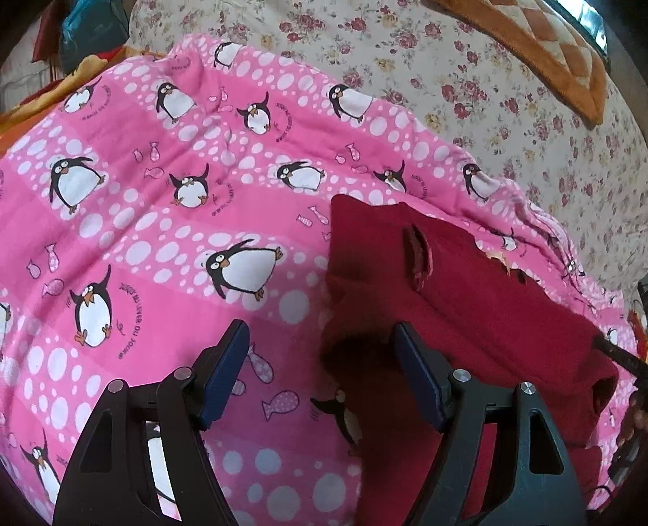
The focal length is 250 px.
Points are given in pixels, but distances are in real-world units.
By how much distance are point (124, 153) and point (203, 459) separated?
9.40 inches

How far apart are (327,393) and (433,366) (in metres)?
0.071

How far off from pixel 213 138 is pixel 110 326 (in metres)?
0.211

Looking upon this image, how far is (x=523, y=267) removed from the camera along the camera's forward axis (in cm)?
27.4

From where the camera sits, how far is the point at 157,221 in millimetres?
173

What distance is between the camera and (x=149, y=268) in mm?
148

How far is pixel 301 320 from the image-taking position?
5.87 inches

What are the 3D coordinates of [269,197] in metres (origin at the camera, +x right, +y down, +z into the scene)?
(-0.048, -0.063, 0.223)

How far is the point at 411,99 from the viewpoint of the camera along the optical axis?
0.256 meters

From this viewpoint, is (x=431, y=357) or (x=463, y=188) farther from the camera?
(x=463, y=188)

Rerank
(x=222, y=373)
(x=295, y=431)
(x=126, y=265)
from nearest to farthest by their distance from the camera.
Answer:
1. (x=222, y=373)
2. (x=295, y=431)
3. (x=126, y=265)

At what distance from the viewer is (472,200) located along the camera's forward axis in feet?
0.869

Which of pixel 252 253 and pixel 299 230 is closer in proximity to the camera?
pixel 252 253

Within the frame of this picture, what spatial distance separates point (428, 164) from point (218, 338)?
0.278 m

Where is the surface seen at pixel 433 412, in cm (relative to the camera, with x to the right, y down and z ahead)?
(3.5, 4.6, 6.2)

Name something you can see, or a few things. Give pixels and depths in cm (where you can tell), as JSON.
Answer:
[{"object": "orange quilted cushion", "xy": [546, 44]}, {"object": "cream floral bedsheet", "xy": [486, 81], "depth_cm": 21.9}, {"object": "dark red small garment", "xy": [465, 291]}, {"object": "pink penguin-print blanket", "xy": [161, 202], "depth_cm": 18.4}]

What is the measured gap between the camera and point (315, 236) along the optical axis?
199 mm

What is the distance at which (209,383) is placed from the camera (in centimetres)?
7.0
